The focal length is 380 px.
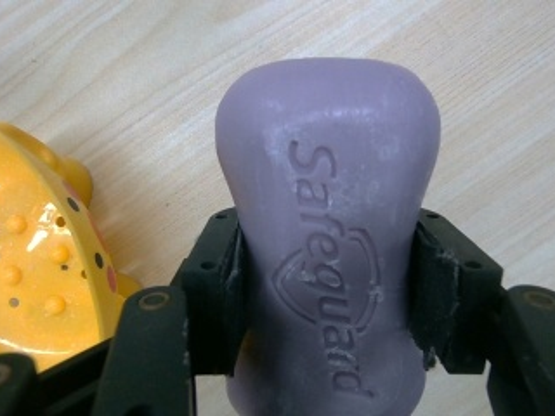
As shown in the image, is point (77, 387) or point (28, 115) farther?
point (28, 115)

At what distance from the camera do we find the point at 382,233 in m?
0.075

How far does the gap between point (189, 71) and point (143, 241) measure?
3.30 inches

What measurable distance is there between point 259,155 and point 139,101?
13.1cm

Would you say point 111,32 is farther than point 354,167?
Yes

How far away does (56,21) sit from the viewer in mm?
180

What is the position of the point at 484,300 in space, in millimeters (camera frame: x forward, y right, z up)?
(69, 39, -17)

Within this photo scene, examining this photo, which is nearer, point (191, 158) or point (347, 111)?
point (347, 111)

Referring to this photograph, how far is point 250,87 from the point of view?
0.074 metres

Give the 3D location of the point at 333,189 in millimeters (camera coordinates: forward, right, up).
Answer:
(72, 11, 3)

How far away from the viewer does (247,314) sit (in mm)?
87

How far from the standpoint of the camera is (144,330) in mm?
61

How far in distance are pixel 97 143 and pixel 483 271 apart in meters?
0.172

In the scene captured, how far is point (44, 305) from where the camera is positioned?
0.158m

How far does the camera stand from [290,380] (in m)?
0.082

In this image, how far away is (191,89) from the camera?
0.180 metres
